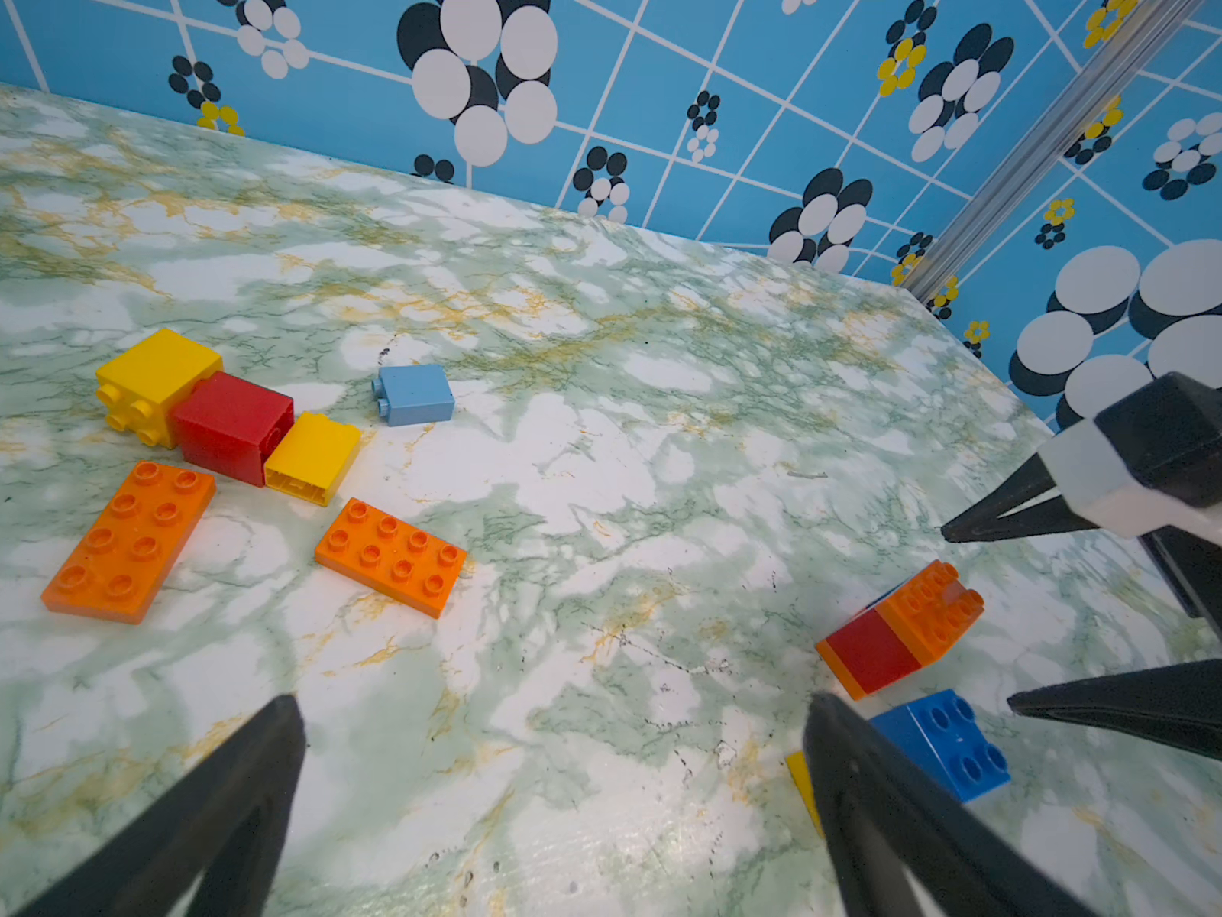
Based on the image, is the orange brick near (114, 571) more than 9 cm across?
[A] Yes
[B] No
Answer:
B
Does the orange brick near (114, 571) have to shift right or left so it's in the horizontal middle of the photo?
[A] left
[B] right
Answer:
B
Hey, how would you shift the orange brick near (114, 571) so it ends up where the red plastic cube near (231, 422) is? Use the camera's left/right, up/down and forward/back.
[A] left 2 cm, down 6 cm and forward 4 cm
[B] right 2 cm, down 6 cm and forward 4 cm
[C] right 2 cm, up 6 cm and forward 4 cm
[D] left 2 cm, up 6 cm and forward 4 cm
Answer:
C
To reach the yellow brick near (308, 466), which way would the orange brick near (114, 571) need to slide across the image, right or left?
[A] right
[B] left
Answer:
A
